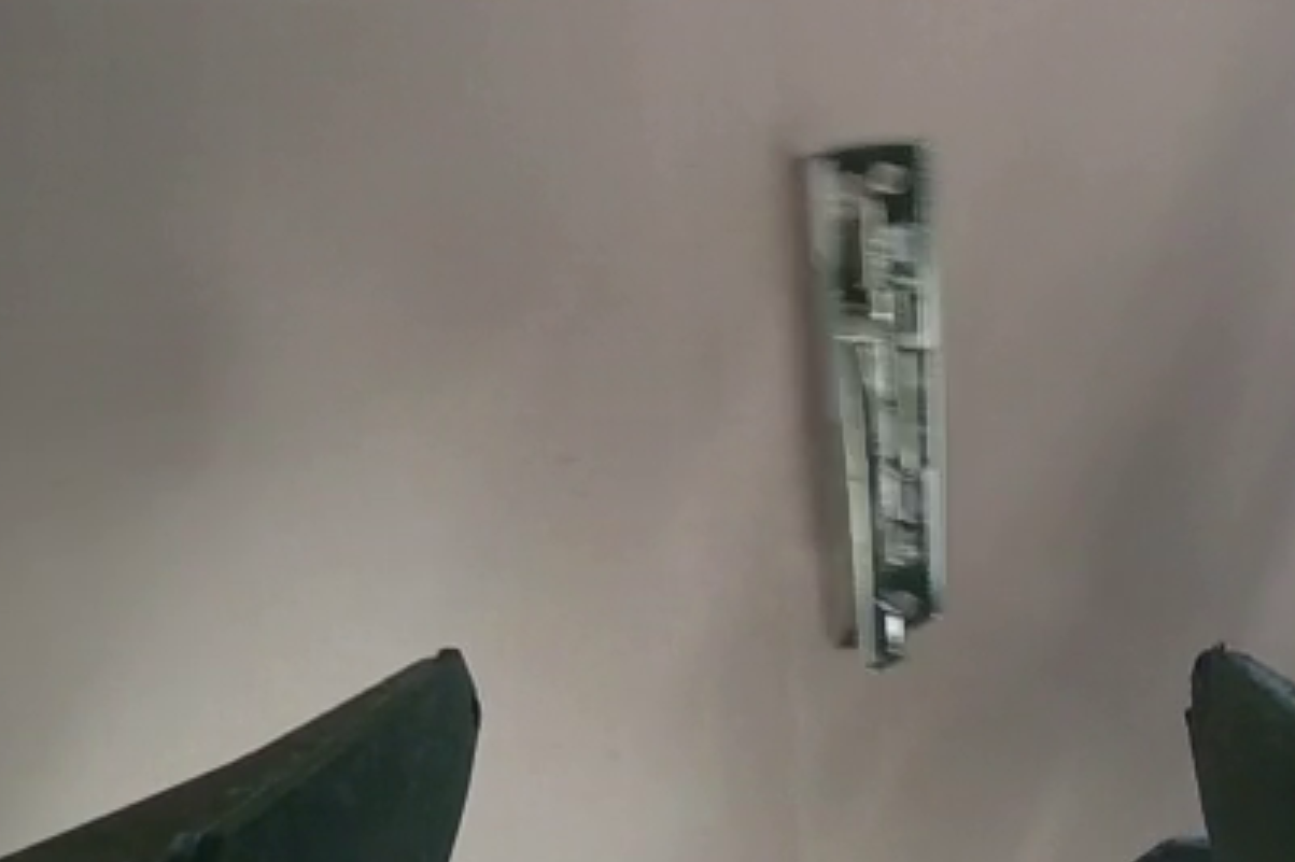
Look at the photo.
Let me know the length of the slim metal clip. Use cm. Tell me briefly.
That's around 10.5 cm.
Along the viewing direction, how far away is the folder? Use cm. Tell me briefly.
I'd estimate 17.9 cm.
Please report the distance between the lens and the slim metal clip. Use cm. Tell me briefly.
Approximately 25.0 cm.
